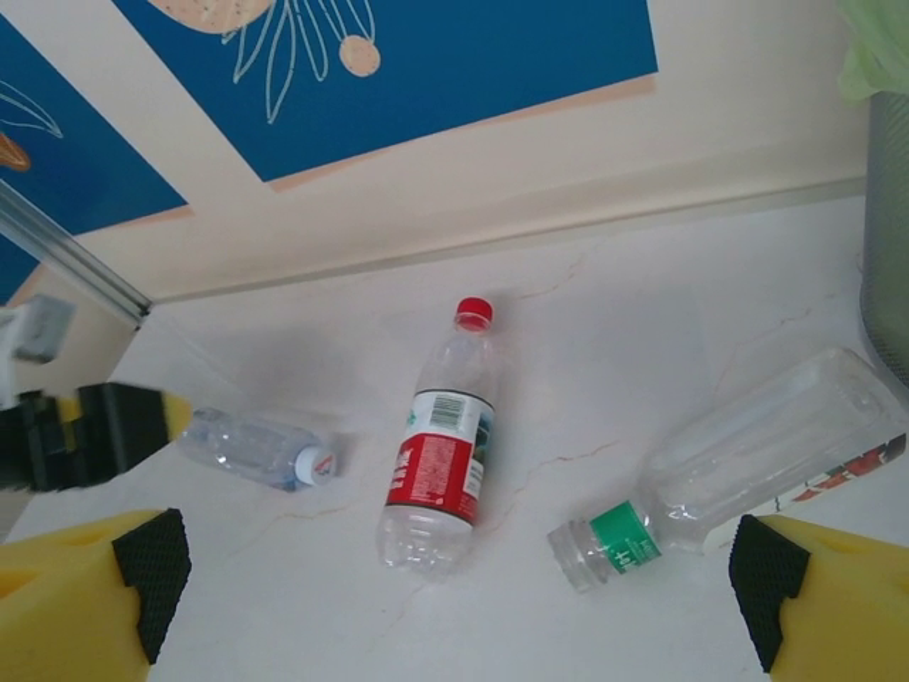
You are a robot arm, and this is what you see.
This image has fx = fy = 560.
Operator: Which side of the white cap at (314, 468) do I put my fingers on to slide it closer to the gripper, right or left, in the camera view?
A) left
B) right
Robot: A
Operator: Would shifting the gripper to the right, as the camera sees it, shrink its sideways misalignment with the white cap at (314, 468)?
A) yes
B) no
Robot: B
